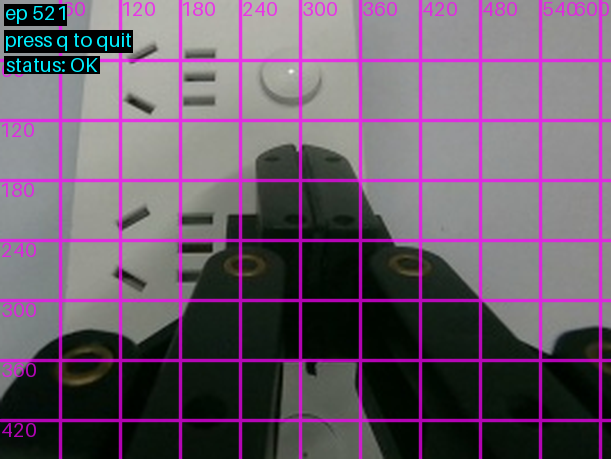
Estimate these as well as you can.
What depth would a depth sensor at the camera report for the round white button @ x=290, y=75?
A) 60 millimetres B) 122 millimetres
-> B
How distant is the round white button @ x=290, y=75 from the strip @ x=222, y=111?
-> 19 millimetres.
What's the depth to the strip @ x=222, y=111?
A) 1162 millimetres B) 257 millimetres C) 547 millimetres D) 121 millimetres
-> D
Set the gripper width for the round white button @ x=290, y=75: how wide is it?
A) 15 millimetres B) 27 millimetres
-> A
